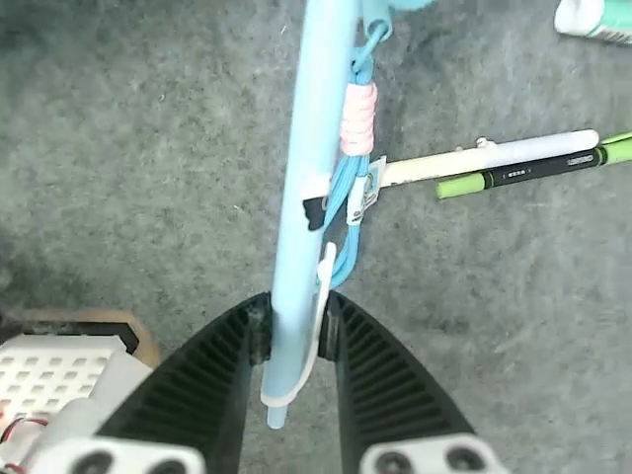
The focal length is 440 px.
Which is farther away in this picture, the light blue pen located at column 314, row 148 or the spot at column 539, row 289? The spot at column 539, row 289.
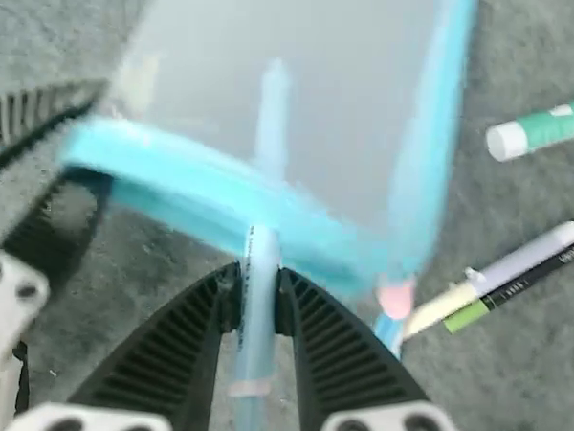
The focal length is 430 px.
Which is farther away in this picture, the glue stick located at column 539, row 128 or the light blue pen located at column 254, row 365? The glue stick.
